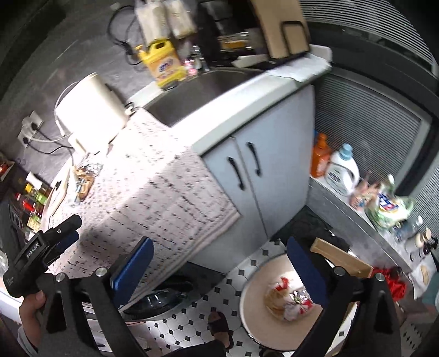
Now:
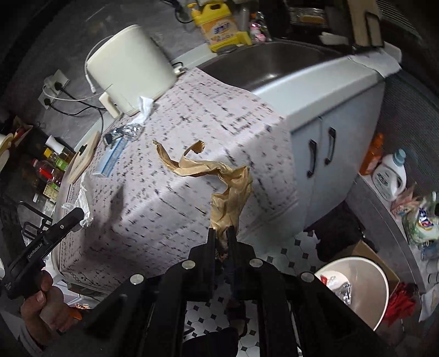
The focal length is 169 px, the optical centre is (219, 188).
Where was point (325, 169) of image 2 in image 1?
[260, 179]
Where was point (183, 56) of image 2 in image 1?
[135, 95]
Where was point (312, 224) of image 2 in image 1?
[276, 233]
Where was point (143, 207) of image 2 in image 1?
[101, 224]
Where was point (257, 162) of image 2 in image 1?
[176, 183]
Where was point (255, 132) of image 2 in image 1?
[167, 162]
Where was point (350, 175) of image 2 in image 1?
[300, 180]
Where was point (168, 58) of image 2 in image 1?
[122, 99]
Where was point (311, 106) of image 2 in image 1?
[213, 131]
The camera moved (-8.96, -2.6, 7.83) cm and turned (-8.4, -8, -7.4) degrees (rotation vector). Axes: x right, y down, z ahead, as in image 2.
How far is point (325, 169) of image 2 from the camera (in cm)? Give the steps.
Same point in image 1: (260, 179)
Lens distortion: too large to triangulate
Depth by eye: about 39.6 cm
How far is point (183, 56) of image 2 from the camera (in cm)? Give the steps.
Same point in image 1: (135, 95)
Lens distortion: too large to triangulate
Depth by eye: about 51.6 cm
